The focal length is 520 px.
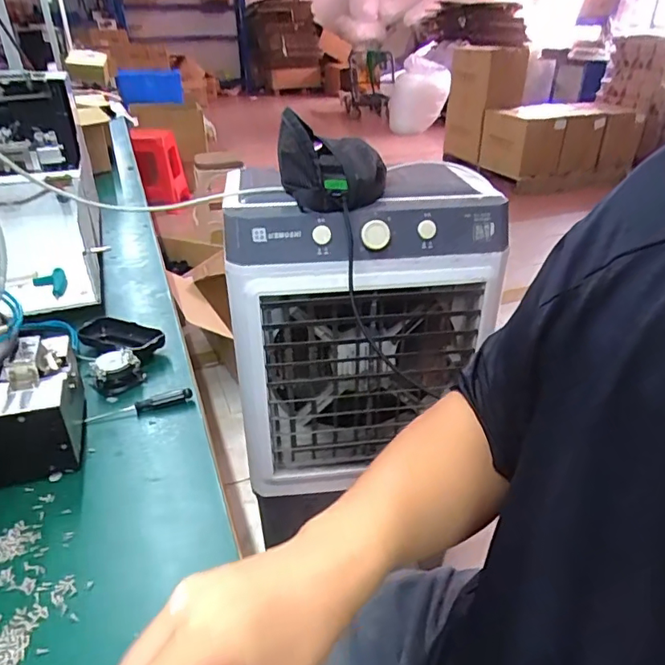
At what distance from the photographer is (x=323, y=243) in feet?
2.309

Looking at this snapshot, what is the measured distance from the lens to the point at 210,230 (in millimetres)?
2834

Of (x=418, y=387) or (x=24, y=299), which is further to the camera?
(x=418, y=387)

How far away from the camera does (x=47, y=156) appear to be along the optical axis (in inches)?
31.38

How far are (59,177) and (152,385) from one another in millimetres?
403

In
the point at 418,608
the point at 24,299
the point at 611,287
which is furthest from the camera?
the point at 24,299

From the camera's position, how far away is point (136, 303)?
2.499 feet

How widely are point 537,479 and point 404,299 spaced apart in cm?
45.9

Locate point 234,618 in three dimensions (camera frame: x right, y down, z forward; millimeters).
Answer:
(-50, 147, 264)

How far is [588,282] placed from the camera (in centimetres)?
30.2

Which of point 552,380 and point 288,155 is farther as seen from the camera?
point 288,155

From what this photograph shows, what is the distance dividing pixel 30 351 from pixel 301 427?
499 millimetres

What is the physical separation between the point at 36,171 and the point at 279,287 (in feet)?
1.404

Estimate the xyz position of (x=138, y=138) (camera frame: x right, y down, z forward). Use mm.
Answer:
(-948, -948, 2519)

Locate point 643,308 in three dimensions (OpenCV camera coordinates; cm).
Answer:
(15.7, -1.2, 26.1)

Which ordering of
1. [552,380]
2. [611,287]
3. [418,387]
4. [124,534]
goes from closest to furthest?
[611,287]
[552,380]
[124,534]
[418,387]

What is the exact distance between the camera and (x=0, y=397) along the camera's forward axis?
458mm

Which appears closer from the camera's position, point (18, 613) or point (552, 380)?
point (552, 380)

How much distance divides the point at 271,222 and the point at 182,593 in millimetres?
518

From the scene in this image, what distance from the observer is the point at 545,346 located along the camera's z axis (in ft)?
1.076

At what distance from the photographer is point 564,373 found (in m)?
0.306

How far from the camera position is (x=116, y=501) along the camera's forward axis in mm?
459

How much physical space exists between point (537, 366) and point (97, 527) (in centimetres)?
37.2
